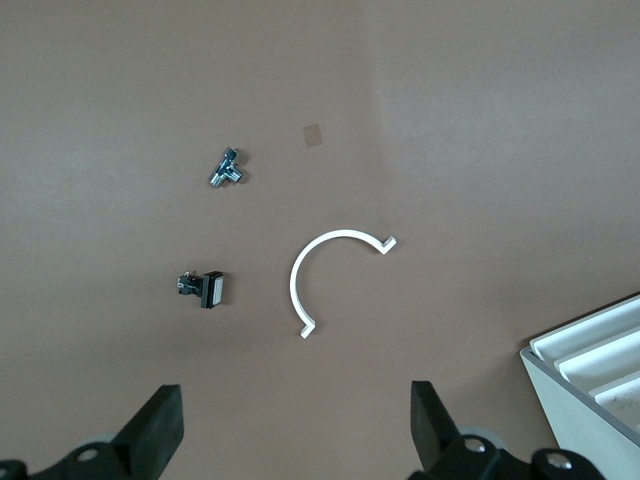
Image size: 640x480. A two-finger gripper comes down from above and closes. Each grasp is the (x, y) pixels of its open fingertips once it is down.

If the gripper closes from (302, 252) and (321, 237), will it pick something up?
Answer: No

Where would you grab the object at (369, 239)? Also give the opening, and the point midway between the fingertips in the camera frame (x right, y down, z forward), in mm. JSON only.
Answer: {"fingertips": [[300, 242], [315, 256]], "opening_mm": 30, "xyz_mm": [-22, 7, 575]}

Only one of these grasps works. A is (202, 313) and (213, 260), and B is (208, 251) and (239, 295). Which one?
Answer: A

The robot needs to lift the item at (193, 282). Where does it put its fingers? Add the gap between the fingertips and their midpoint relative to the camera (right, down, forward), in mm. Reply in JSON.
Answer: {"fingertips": [[199, 309], [202, 264]], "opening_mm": 68, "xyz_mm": [-182, 64, 577]}

